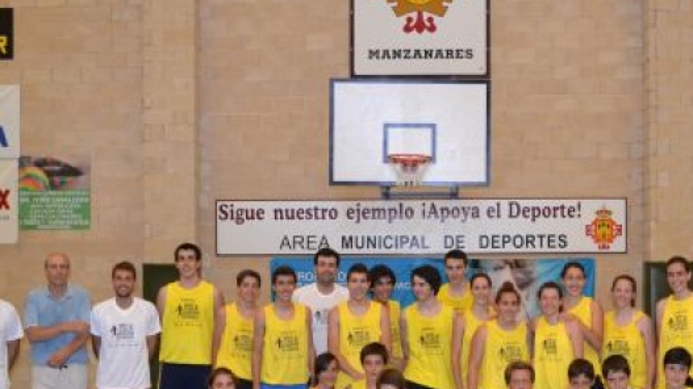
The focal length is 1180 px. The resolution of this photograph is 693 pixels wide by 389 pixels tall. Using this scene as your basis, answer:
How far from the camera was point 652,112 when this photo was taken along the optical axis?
42.6 ft

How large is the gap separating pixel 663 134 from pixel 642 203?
2.59ft

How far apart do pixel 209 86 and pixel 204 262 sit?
1993mm

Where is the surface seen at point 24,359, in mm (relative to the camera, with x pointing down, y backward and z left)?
(1869, -13464, 3626)

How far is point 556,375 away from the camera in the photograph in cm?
777

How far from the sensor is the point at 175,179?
13.3 meters

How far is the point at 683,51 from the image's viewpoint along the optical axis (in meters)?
13.1

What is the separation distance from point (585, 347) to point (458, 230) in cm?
477

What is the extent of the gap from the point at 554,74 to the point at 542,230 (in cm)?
177

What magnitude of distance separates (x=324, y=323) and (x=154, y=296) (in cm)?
465

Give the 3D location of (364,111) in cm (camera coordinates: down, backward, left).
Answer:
(-92, -1335, -21)

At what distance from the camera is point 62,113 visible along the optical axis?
13816mm

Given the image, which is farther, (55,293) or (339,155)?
(339,155)

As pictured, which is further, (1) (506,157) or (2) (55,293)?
(1) (506,157)

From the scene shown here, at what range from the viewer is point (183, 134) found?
524 inches

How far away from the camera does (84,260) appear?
45.0ft

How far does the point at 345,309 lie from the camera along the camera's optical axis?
8399 millimetres

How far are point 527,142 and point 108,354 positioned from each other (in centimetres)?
642

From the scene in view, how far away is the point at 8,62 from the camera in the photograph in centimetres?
1391

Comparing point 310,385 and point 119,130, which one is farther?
point 119,130

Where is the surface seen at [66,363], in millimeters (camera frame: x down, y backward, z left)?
(1218, -8557, 2009)
